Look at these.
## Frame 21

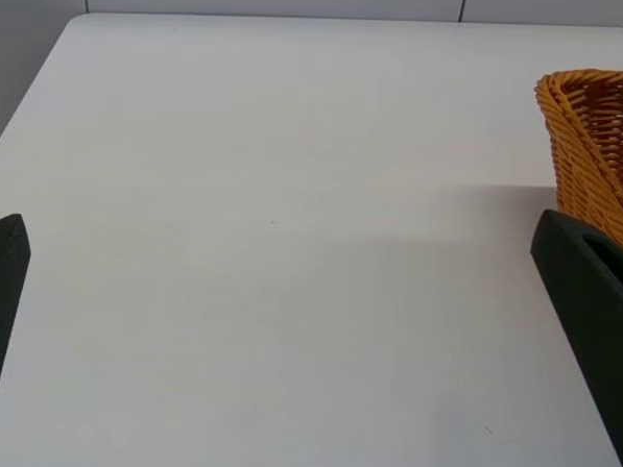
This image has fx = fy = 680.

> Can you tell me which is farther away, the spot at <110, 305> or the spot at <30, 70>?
spot at <30, 70>
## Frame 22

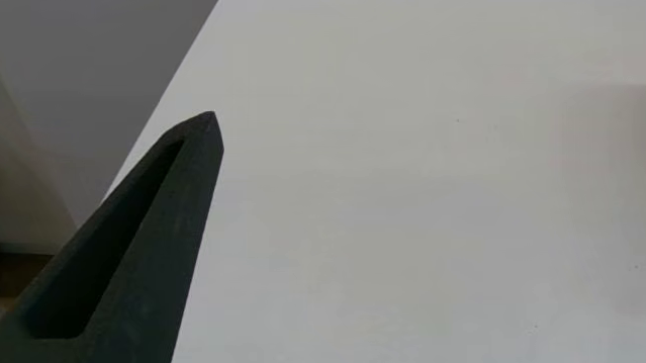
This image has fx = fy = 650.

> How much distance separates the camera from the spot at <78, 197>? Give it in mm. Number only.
1131
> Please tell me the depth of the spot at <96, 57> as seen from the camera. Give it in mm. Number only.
918
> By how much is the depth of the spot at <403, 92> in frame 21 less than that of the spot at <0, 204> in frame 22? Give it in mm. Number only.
553
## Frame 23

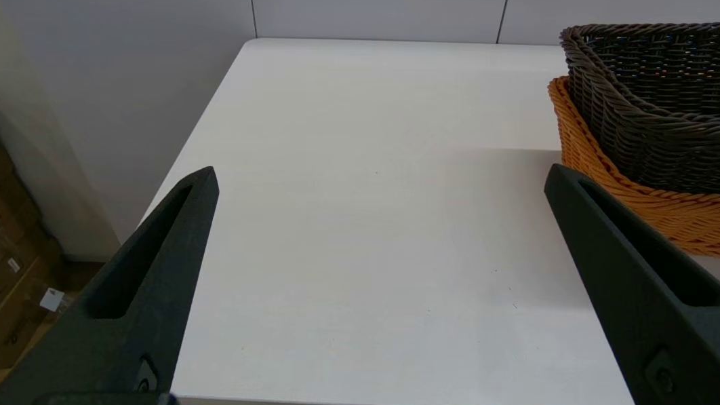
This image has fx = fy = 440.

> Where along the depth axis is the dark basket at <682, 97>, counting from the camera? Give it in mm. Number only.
464
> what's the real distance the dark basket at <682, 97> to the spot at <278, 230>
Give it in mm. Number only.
445
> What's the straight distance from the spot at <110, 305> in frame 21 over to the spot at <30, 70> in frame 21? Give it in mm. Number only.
482
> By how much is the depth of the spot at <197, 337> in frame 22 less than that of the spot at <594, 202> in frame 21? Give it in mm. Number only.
58
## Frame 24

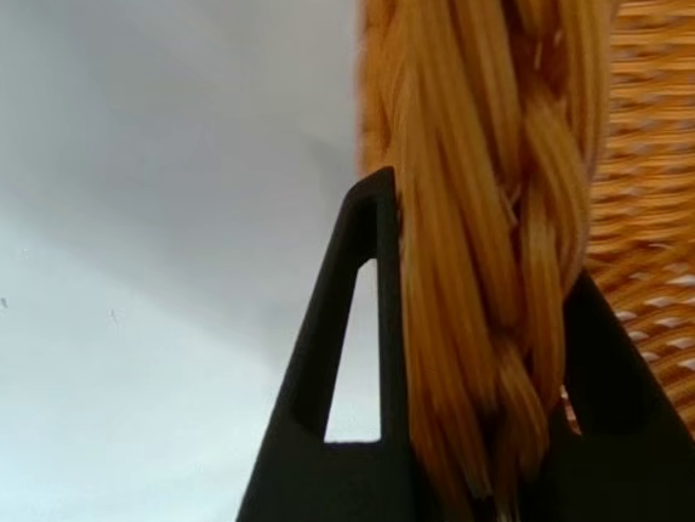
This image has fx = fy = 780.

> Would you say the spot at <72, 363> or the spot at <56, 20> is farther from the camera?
spot at <72, 363>
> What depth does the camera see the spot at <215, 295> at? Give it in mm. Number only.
223
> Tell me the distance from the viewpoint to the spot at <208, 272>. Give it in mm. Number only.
218
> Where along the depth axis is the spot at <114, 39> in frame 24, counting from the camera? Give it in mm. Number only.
176
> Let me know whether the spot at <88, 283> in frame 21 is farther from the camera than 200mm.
Yes
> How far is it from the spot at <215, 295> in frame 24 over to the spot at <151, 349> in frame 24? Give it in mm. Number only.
25
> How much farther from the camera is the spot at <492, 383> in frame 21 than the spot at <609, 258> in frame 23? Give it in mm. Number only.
280
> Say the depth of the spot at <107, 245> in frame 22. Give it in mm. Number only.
94
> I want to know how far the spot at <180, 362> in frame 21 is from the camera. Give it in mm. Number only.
360
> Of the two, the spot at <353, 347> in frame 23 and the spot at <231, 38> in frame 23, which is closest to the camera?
spot at <353, 347> in frame 23
